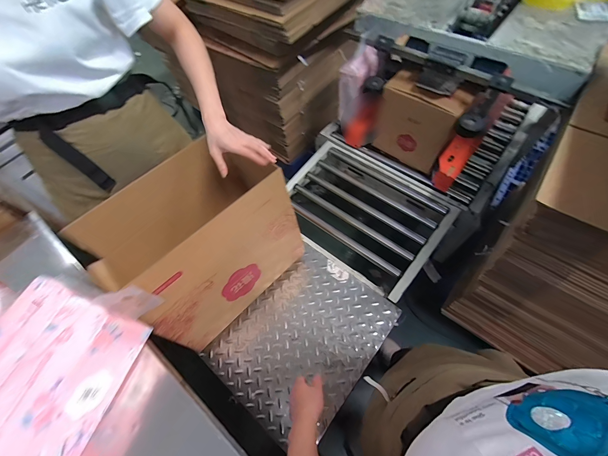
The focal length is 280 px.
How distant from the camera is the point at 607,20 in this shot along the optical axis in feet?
2.81

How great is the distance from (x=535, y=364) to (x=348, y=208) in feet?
2.89

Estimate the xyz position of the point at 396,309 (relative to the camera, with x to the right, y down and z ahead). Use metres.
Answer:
(0.292, 0.258, 0.868)

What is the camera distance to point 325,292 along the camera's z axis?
91.4cm

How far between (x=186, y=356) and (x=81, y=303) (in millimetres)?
433

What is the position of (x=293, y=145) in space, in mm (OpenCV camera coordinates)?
(-60, -476, 1577)

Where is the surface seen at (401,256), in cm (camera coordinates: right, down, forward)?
(33.9, 9.9, 95.3)

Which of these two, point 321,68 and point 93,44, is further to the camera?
point 321,68

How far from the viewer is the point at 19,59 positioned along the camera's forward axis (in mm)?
438

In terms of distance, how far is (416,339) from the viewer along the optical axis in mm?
1244

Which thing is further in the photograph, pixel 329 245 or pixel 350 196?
pixel 329 245

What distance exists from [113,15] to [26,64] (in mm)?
176

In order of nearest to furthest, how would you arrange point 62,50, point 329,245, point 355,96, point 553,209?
point 62,50 → point 553,209 → point 355,96 → point 329,245

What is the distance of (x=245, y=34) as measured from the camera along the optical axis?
1.03 m

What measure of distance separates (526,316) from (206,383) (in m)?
0.99

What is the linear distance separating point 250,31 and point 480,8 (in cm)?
77.2

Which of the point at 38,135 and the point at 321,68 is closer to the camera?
the point at 38,135

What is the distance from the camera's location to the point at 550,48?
0.78 m

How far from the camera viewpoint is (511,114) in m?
1.26

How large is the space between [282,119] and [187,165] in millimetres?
680

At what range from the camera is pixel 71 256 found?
2.155ft

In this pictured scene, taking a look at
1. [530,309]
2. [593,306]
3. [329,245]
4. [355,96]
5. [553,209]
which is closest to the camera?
[553,209]

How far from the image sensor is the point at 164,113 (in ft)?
2.23
